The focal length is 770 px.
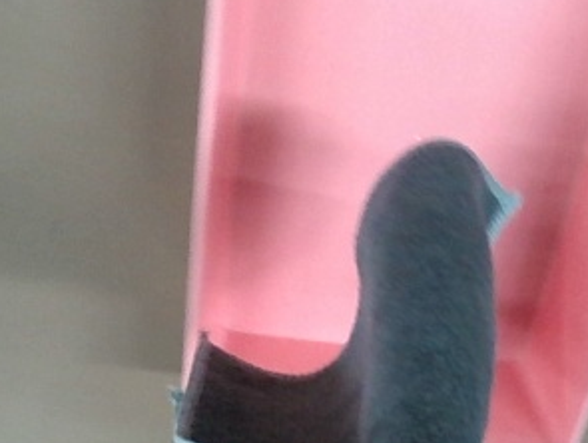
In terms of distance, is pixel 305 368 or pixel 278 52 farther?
pixel 305 368

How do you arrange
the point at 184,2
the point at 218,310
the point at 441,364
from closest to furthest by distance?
the point at 441,364, the point at 184,2, the point at 218,310

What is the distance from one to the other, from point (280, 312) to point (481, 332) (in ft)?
1.142

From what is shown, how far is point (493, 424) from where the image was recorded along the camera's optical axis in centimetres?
47.3

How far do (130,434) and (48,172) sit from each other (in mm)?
203

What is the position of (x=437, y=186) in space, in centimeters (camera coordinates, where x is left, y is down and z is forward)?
(-4.1, -1.0, 21.8)

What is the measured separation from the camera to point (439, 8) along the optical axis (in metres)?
0.454

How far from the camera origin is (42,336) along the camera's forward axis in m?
0.542

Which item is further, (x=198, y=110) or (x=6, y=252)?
(x=6, y=252)

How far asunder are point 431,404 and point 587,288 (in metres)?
0.322

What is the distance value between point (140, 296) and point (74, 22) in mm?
175

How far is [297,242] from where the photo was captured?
1.675 ft

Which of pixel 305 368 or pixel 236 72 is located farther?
pixel 305 368

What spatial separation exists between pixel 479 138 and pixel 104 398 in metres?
0.318

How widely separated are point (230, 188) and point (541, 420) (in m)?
0.250

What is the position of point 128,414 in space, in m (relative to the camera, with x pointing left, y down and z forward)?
(0.120, 0.141, 0.565)

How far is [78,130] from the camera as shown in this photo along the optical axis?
0.488 m

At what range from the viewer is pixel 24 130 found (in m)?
0.488

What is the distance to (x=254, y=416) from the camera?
218mm

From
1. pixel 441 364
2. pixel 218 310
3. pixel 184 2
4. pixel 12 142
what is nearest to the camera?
pixel 441 364

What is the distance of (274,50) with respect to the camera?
46.6 centimetres

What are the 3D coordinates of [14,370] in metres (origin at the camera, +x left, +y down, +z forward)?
(0.193, 0.105, 0.552)

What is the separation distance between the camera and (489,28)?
45.7 centimetres
